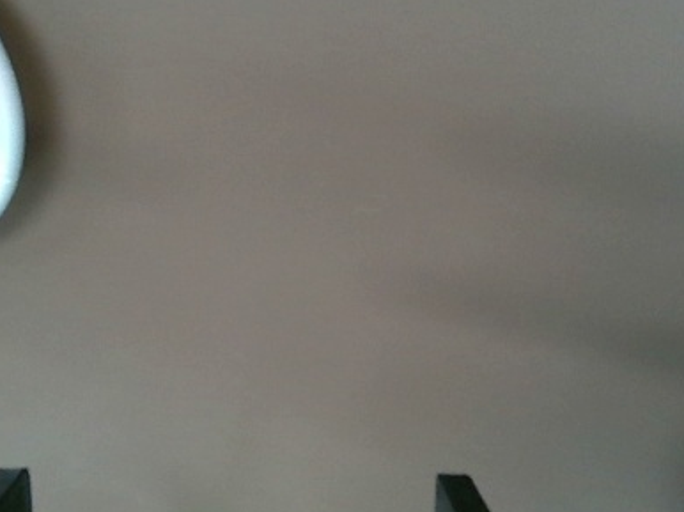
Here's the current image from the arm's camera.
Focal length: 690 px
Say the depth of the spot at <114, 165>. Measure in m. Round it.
0.46
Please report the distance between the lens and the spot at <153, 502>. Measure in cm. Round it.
59
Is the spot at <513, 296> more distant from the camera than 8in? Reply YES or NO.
YES.
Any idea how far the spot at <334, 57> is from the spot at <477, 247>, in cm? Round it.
15
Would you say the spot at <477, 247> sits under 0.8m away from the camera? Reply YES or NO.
YES.
